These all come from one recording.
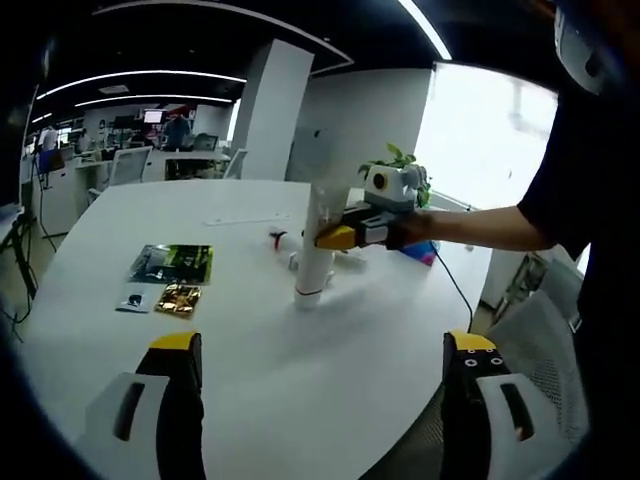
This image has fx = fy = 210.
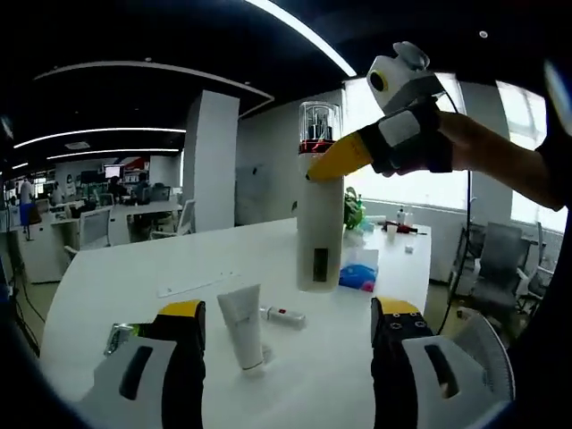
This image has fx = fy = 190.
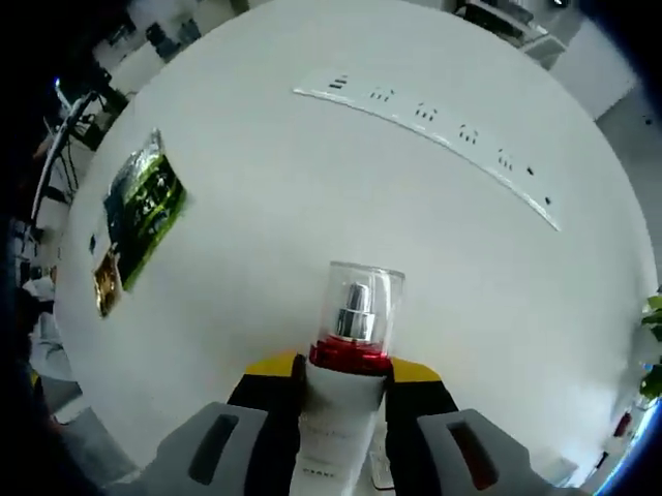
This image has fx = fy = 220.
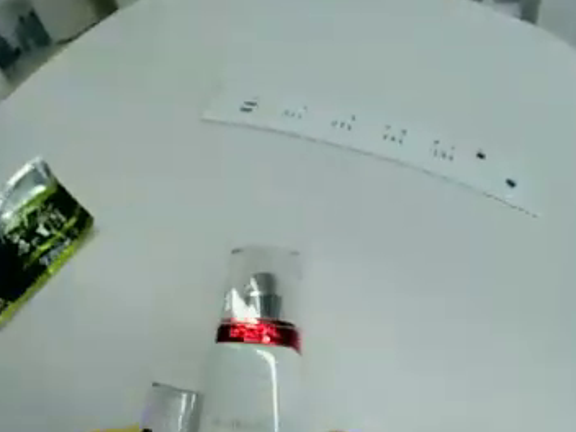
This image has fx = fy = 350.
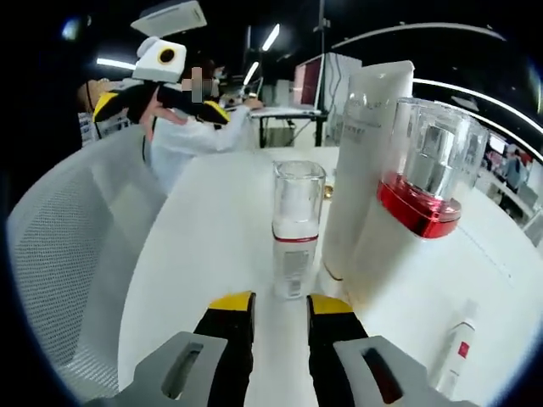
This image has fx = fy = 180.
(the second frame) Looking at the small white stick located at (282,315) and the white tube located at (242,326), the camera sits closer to the white tube.
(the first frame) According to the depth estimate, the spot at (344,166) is 3138 millimeters from the camera.
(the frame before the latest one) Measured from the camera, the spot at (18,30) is 2565 millimeters away.
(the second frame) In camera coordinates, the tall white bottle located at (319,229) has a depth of 148 millimeters.
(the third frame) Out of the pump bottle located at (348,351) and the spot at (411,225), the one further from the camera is the spot at (411,225).
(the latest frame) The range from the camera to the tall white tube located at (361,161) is 93 millimeters.
